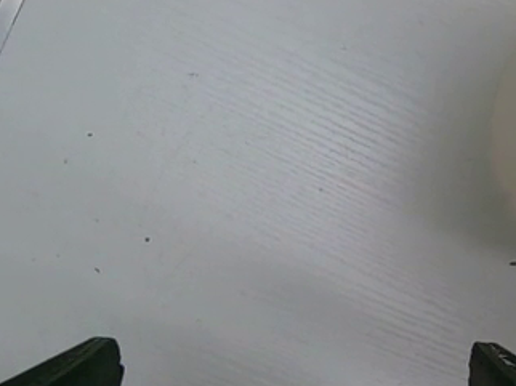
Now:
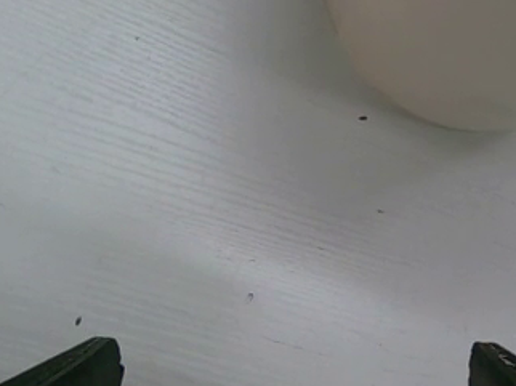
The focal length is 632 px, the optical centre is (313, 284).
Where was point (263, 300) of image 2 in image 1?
out of view
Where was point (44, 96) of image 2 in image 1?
[241, 234]
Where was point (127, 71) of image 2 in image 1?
[309, 216]
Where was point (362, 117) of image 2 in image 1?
[513, 263]
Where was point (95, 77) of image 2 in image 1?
[283, 220]
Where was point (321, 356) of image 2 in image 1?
out of view
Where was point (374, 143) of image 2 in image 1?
out of view
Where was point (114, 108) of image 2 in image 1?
[296, 246]
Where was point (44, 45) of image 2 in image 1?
[246, 194]
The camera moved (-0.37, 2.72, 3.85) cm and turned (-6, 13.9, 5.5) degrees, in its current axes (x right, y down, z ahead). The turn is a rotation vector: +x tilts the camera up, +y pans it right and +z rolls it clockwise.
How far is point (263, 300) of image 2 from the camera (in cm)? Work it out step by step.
Match in image 1: out of view, so can't triangulate
Estimated depth: about 29.0 cm
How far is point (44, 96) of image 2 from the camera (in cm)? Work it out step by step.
Match in image 1: (241, 234)
Lens distortion: small
With the camera's turn undone = (241, 234) rotated by (6, -13.9, -5.5) degrees = (68, 177)
Parallax in y = 177 - 96 = 81 px
Pixels from centre = 177 - 284 = -107 px
Depth = (focal length * move down - pixels from centre * move ahead) / parallax = (632 * 2.72 - (-107) * 3.85) / 81 = (1719.04 - (-411.95)) / 81 = 2130.99 / 81 = 26.3 cm
